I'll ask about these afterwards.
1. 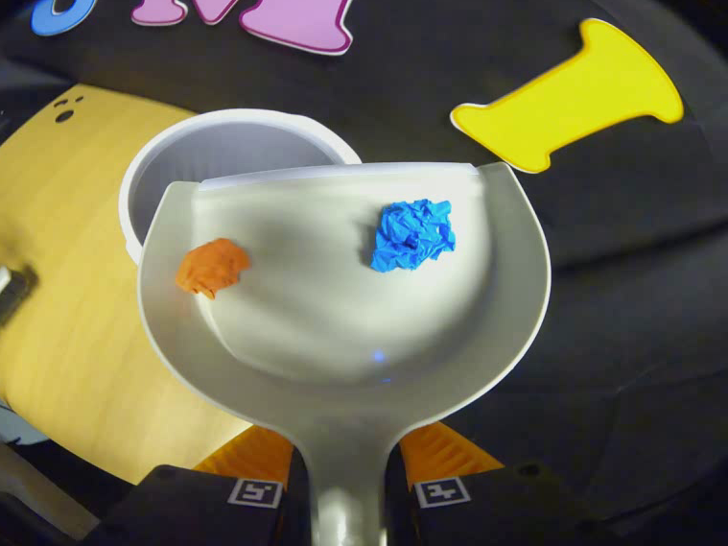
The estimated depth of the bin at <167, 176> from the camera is 0.259 m.
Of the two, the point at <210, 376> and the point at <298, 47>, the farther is the point at <298, 47>.
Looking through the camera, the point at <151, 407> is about 0.333 m away.
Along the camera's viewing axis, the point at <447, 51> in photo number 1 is 0.240 m out.
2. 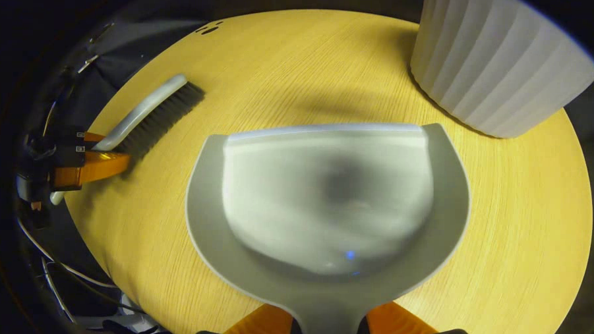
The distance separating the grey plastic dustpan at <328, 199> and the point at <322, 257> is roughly 0.051 m.
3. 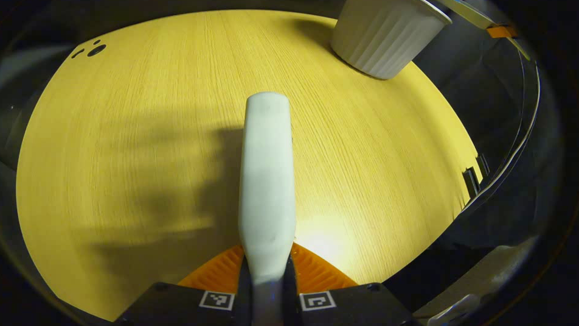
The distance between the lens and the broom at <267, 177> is 0.108 m.
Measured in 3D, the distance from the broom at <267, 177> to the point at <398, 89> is 0.340 m.
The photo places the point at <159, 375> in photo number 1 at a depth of 0.357 m.
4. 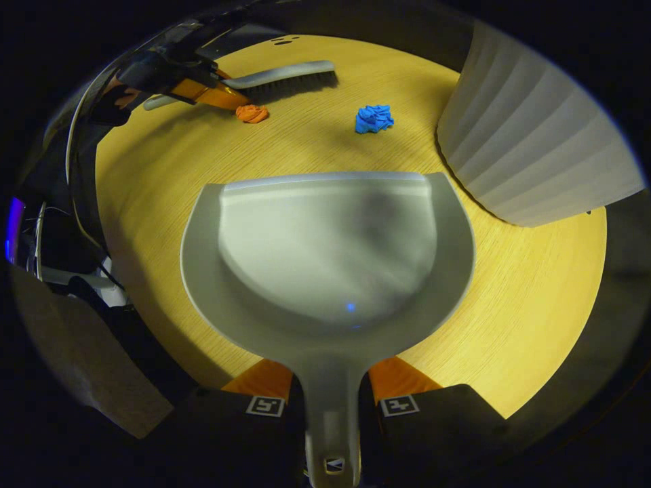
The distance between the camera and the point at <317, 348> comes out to 0.116 m.
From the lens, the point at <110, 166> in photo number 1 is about 0.384 m away.
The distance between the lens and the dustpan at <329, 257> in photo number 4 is 0.161 m.
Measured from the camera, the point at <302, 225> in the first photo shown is 0.172 m away.
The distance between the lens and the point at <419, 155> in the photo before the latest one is 0.252 m.
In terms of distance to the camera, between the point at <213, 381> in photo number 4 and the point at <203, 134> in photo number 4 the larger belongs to the point at <203, 134> in photo number 4.
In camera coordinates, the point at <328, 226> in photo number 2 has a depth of 0.153 m.
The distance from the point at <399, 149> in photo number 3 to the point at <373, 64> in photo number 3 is 0.162 m.
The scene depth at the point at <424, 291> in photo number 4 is 0.142 m.
